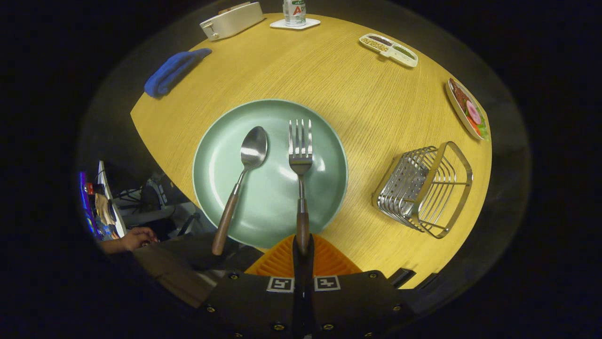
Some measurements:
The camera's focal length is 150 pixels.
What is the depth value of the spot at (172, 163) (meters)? 0.209 meters.
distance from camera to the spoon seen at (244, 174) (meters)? 0.189 meters.
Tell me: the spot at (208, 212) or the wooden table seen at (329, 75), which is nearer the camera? The spot at (208, 212).
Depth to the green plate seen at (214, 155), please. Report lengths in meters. 0.192 meters.
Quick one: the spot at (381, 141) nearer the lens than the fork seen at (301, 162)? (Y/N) N.
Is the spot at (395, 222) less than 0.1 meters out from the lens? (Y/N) N.
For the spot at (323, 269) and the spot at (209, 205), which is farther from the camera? The spot at (209, 205).
